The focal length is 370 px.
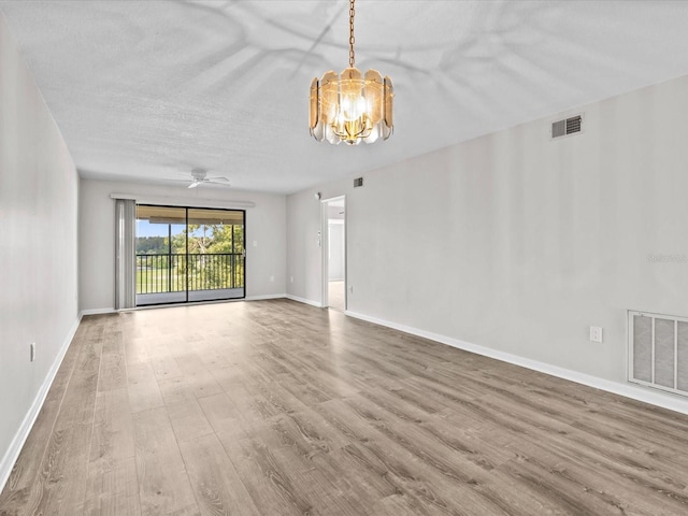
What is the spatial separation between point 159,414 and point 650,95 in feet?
13.8

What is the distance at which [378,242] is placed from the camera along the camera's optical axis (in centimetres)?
546

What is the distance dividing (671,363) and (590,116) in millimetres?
2000

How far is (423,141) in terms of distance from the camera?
13.6 ft

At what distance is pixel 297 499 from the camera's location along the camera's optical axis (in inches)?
65.9

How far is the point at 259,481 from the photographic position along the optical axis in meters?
1.80

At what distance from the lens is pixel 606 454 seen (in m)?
2.04

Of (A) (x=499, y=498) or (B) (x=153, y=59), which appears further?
(B) (x=153, y=59)

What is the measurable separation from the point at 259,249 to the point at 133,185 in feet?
8.74

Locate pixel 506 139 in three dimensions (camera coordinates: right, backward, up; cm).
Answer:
(163, -372, 119)

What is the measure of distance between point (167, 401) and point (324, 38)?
2.68 m

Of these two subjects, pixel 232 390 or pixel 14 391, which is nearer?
pixel 14 391

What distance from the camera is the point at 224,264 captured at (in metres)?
9.05

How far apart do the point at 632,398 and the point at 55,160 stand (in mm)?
5361

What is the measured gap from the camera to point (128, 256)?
662cm

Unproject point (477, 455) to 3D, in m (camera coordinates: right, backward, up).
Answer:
(0.73, -2.02, -1.07)

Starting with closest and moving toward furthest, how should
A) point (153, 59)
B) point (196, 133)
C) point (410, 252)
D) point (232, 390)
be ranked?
point (153, 59) → point (232, 390) → point (196, 133) → point (410, 252)

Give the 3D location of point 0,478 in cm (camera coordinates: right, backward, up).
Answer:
(-161, -174, -104)

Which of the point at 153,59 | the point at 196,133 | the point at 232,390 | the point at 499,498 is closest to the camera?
the point at 499,498

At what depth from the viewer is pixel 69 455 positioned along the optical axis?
202 centimetres

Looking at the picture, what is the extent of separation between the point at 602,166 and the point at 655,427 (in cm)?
193

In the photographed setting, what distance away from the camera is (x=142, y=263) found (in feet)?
26.5

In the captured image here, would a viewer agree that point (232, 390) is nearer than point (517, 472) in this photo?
No
